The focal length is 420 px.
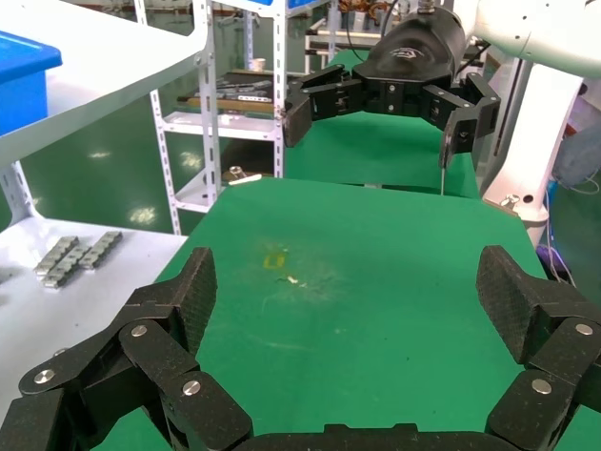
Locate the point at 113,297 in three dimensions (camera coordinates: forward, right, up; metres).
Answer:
(0.763, -0.339, -0.130)

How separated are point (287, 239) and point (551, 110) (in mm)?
1481

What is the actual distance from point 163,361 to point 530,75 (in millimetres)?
1931

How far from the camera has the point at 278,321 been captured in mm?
555

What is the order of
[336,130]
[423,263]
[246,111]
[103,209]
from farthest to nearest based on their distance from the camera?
[103,209]
[246,111]
[336,130]
[423,263]

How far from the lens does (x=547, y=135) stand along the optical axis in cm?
169.0

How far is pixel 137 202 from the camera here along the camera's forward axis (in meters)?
2.45

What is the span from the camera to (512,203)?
1.77m

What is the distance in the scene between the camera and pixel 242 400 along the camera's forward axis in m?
0.45

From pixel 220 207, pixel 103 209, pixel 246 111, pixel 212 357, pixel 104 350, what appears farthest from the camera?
pixel 103 209

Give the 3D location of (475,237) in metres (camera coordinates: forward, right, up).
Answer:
(0.739, 0.318, -0.022)

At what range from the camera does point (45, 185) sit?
2591 mm

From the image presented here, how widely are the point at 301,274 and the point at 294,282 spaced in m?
0.02

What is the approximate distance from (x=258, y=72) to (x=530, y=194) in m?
1.37

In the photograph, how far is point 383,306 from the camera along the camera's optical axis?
583 mm

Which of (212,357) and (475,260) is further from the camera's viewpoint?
(475,260)

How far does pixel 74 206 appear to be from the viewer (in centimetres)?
239.2

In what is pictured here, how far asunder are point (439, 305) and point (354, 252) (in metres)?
0.17

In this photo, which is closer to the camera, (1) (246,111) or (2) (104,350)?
(2) (104,350)

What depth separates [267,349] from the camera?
1.689 feet

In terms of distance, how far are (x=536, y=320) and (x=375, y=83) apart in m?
0.25

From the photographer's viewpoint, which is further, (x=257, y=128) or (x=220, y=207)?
(x=257, y=128)

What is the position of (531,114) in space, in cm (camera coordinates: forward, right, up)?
(167.1, 95.5, 45.7)
